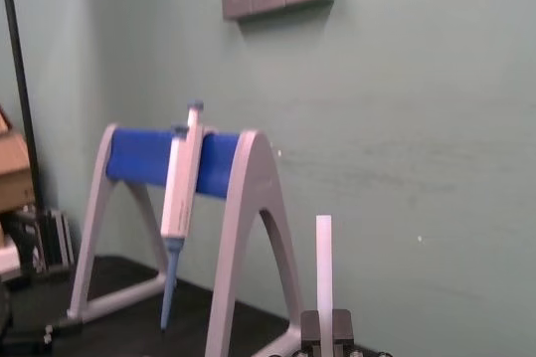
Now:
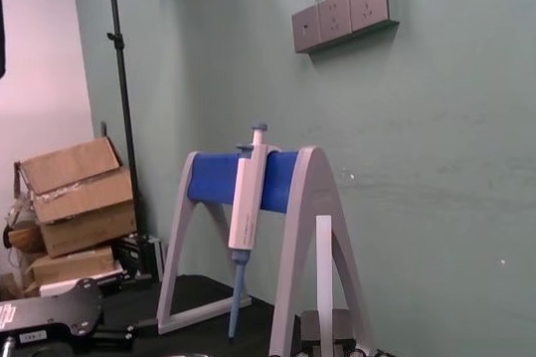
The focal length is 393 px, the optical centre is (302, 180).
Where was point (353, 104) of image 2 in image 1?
[283, 80]
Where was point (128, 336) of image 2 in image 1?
[47, 339]
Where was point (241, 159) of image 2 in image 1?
[174, 141]
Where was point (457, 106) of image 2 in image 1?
[387, 91]
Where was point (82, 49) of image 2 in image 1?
out of view
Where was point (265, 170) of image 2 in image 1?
[200, 153]
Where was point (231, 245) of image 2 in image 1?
[164, 231]
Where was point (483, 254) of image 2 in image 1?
[403, 231]
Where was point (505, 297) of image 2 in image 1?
[420, 271]
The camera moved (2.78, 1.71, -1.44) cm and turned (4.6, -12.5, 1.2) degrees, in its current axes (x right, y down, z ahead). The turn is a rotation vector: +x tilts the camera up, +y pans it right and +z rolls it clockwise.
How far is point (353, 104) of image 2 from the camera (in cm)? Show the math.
Match in image 1: (283, 80)
Lens distortion: small
With the camera's turn undone = (283, 80) rotated by (-4.6, 12.5, -1.2) degrees = (367, 112)
Shift in x = 367 - 353 = 14 px
Pixels from centre = 367 - 302 = 65 px
Depth = (focal length * move right - pixels from centre * move ahead) / shift = (393 * 2.78 - 65 * (-1.44)) / 14 = (1092.54 - (-93.6)) / 14 = 1186.14 / 14 = 84.7 cm
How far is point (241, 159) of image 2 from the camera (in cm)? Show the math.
Match in image 1: (174, 141)
Lens distortion: small
With the camera's turn undone = (174, 141) rotated by (-4.6, 12.5, -1.2) degrees = (264, 176)
Shift in x = 264 - 241 = 23 px
Pixels from centre = 264 - 302 = -38 px
Depth = (focal length * move right - pixels from centre * move ahead) / shift = (393 * 2.78 - (-38) * (-1.44)) / 23 = (1092.54 - 54.72) / 23 = 1037.82 / 23 = 45.1 cm
